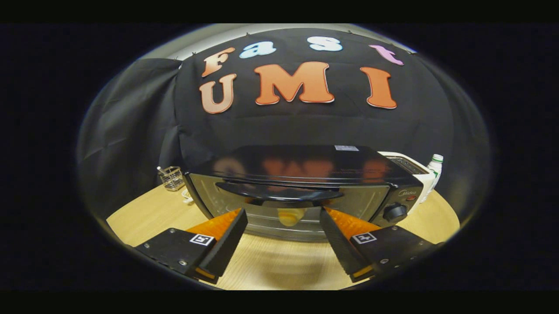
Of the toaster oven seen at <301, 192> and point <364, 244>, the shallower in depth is point <364, 244>.
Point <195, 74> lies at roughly 645 mm from the camera.
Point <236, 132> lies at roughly 757 mm from the camera.
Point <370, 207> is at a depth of 144 mm.
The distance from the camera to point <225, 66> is 603 mm.
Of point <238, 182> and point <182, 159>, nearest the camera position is point <238, 182>.
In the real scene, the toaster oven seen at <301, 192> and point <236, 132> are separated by 718 mm, point to point.
